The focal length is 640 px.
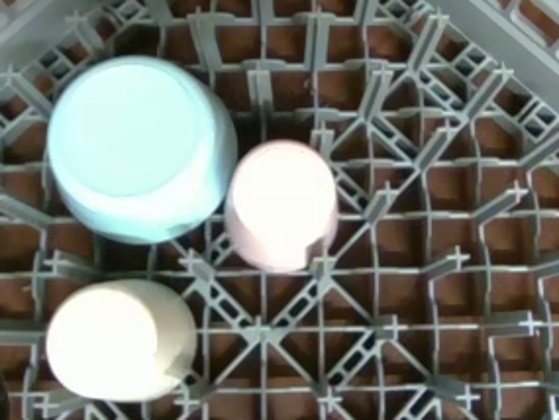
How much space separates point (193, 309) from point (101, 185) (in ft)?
0.373

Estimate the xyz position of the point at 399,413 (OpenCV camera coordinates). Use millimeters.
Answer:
(78, 131, 418)

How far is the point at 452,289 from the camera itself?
43.9cm

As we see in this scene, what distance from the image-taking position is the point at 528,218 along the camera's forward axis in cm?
44.5

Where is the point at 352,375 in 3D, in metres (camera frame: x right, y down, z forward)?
(0.048, 0.107, 0.420)

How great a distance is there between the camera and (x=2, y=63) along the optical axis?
17.53 inches

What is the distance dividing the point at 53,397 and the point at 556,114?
0.389 m

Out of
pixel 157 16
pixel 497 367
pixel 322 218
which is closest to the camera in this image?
pixel 322 218

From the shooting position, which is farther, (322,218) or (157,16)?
(157,16)

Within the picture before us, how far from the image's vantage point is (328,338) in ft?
1.408

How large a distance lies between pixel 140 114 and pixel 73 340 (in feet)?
0.428

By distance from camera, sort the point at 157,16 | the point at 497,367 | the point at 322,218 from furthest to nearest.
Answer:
the point at 157,16 > the point at 497,367 > the point at 322,218

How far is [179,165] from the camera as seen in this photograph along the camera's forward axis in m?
0.367

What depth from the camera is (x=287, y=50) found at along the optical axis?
47.0cm

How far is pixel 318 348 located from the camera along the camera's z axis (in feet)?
1.404

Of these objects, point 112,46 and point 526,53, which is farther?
point 112,46

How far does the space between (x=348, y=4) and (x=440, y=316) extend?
242 mm

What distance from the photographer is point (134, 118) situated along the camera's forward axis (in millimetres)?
374

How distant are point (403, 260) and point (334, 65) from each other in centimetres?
14.8

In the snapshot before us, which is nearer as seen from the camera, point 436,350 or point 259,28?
point 436,350

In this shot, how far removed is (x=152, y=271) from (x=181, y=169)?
0.100 metres

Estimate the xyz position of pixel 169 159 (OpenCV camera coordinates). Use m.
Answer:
(-0.063, -0.029, 0.368)

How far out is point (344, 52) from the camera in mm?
471
